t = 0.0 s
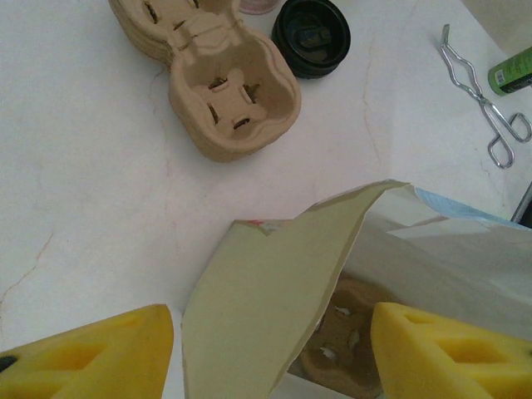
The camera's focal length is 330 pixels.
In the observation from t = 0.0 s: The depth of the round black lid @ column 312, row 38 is 38.4 centimetres.
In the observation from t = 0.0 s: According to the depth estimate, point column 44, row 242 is 29.5 centimetres from the camera.
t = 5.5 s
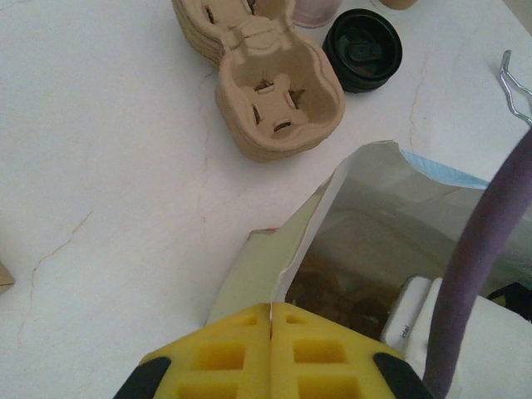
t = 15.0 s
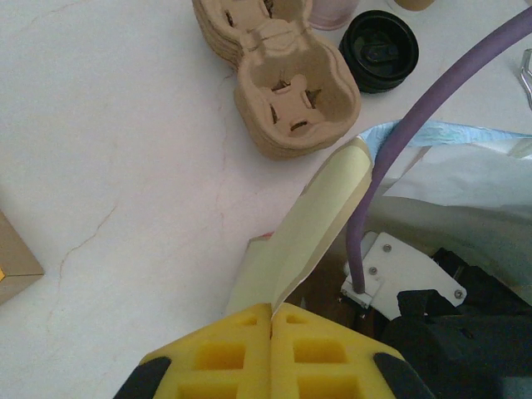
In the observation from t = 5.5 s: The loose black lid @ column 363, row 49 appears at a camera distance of 38.5 centimetres.
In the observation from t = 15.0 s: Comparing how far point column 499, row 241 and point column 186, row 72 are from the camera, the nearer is point column 499, row 241.
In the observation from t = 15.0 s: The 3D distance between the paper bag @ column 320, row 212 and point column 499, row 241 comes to 15.7 centimetres.
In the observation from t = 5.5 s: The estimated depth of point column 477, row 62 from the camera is 45.8 centimetres.
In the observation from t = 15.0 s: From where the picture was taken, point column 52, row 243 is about 31.2 centimetres away.
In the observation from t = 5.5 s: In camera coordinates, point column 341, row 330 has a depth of 7.3 centimetres.
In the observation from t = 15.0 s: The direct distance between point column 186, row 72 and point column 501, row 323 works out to 35.8 centimetres.
